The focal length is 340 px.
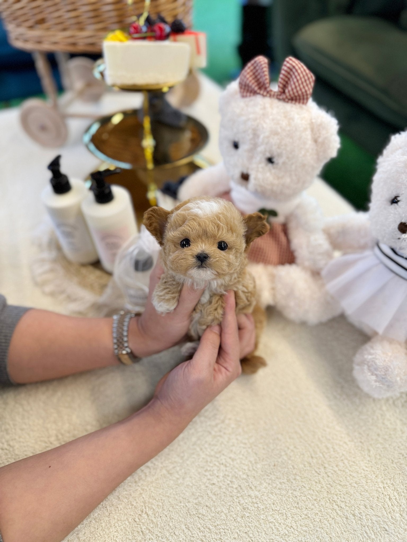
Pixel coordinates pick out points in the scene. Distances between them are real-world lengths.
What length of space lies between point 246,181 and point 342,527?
55cm

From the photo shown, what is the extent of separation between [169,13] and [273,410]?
3.10 feet

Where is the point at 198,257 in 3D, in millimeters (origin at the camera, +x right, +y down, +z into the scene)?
(-5, -15, 373)

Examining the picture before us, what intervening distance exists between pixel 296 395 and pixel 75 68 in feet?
4.55

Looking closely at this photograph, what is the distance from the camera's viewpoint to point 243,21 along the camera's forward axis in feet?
6.04

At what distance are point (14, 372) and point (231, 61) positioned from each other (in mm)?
2185

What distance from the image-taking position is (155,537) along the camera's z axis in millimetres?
473

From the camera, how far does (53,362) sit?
1.91 feet

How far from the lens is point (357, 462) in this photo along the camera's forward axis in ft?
1.78

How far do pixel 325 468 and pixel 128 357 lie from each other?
37cm

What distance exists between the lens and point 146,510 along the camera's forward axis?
0.50 m

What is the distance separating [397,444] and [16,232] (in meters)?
0.98

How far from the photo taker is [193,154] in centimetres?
86

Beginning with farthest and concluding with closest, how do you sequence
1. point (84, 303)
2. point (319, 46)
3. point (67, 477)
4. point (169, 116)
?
1. point (319, 46)
2. point (169, 116)
3. point (84, 303)
4. point (67, 477)

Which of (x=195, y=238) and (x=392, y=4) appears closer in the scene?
(x=195, y=238)

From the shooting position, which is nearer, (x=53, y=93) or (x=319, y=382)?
(x=319, y=382)

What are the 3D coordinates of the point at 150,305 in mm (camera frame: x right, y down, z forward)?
(-83, 54, 531)

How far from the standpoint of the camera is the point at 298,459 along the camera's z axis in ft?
1.79

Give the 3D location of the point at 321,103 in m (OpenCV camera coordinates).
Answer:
(0.45, -0.64, 1.30)

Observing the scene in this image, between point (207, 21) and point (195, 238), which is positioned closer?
point (195, 238)

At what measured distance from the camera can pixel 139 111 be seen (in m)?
0.99

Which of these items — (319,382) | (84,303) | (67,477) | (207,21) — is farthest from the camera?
(207,21)

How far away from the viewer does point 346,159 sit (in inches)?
54.5
